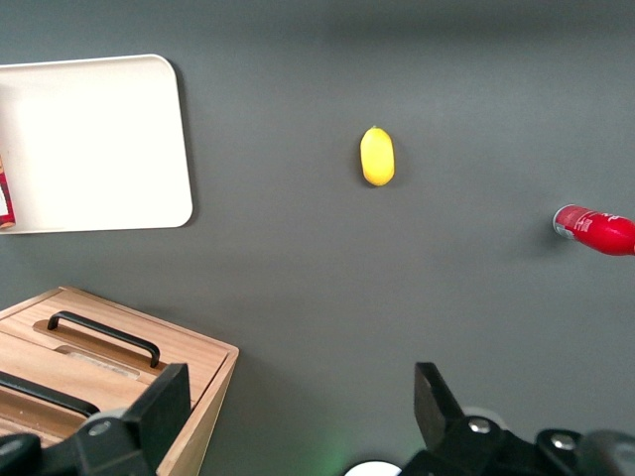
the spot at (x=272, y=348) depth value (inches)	26.6
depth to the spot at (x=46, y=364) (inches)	18.8
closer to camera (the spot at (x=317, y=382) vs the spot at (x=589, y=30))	spot at (x=589, y=30)
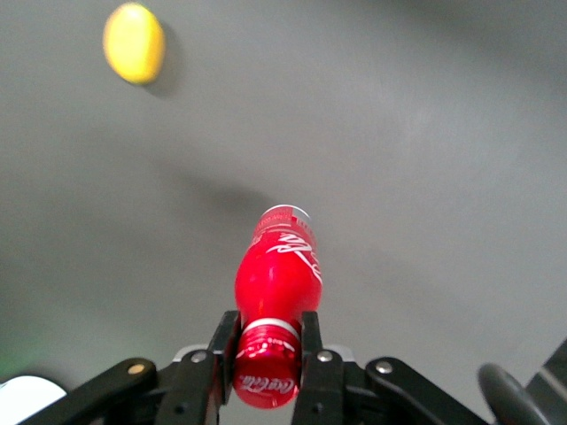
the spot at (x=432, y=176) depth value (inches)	17.4
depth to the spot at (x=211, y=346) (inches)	4.8
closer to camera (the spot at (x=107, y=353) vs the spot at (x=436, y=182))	spot at (x=436, y=182)
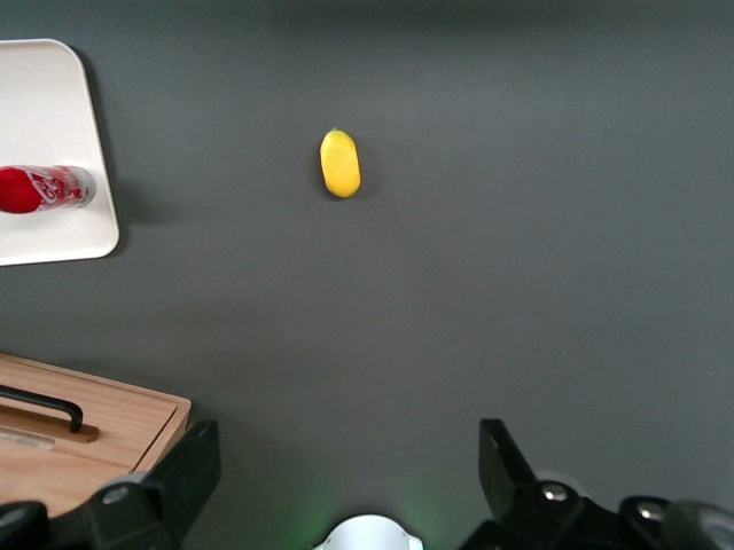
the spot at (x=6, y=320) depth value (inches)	23.5
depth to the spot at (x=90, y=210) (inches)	22.6
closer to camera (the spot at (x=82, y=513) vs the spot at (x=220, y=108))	spot at (x=82, y=513)
